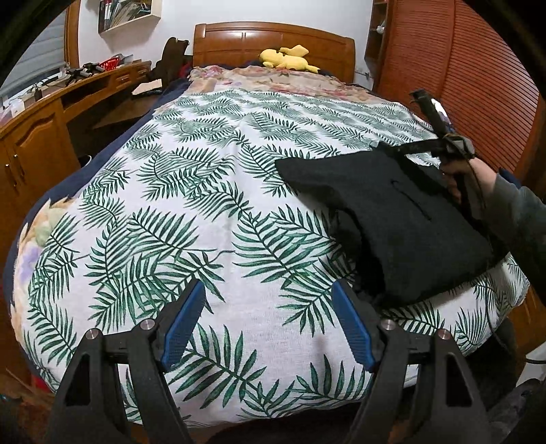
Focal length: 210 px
Please report the distance between the lens and the yellow plush toy at 288,58. I need it in cm.
That's 121.6 centimetres.
From where this photo was taken, how far away is pixel 311,83 (cm)?
Depth: 117.1 centimetres.
Find how much deeper pixel 162,239 is than pixel 269,333 in this image. I need it in cm.
Close to 6.7 centimetres.
Looking at this photo, is pixel 414,327 farther from the camera than pixel 158,239? Reply YES or NO.
NO
What's the front-to-back distance from pixel 146,243 to pixel 423,162, relative to the camera (cm)?
About 26.8 centimetres further away.
What's the length of the vector from the yellow plush toy at 288,58 to pixel 162,239 (cm)?
roughly 168.3 centimetres
